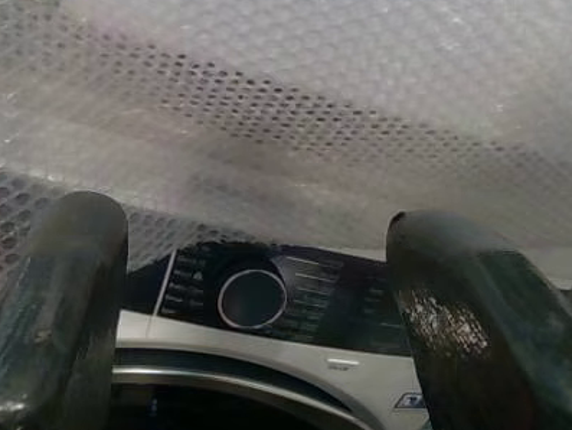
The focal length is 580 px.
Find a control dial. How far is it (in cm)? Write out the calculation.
Position in the image: (252, 296)
Edge pixels: (218, 297), (286, 297)
Size in pixels = 286 - 218 = 68 px
Real size ≈ 4.8 cm
Depth = focal length * real size / size in pixels = 580 * 4.8 / 68 = 40.9 cm
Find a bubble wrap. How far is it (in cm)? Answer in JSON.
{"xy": [226, 25], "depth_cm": 26.3}
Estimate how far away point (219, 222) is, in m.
0.370
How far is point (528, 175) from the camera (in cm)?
33.5
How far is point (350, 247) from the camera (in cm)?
39.2
